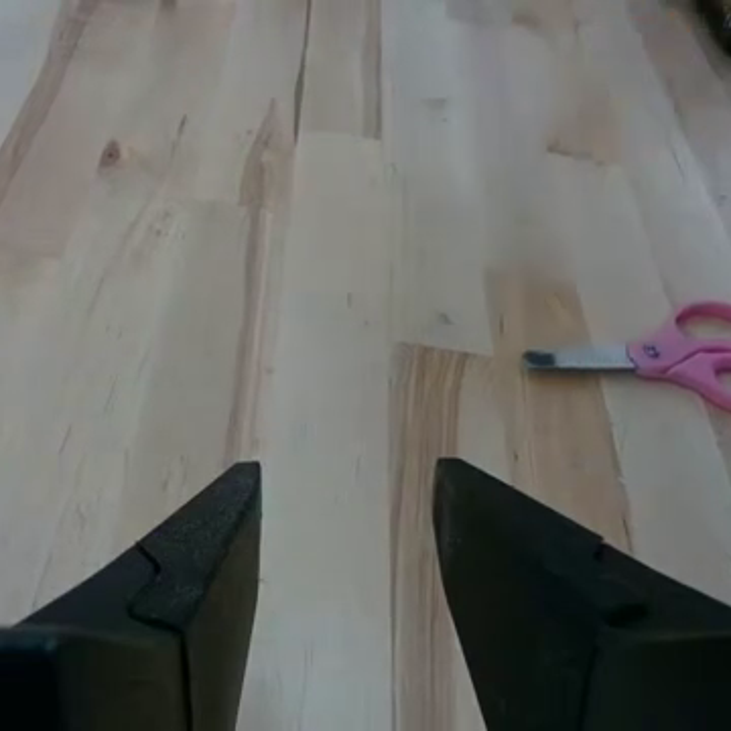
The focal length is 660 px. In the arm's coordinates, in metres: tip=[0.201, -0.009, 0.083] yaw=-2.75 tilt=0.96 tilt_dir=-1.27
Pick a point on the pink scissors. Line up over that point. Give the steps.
Pink scissors: pixel (679, 358)
Where the gripper would land: (281, 629)
Offset right in the picture ≈ 0.160 m
Offset up in the picture ≈ 0.107 m
Picture right, in the arm's axes = (cos(yaw), sin(yaw)) = (cos(-2.75), sin(-2.75)) = (-0.924, -0.382)
Picture up, in the arm's axes = (-sin(yaw), cos(yaw)) = (0.382, -0.924)
Move = offset right * picture right + offset up * picture up = 0.160 * (-0.924, -0.382) + 0.107 * (0.382, -0.924) = (-0.107, -0.160) m
New position = tip + move = (0.201, -0.009) + (-0.107, -0.160) = (0.094, -0.169) m
Distance to move = sqrt((-0.107)^2 + (-0.160)^2) = 0.192 m
Lined up to begin with (within 0.02 m)? 0.192 >= 0.02, so no
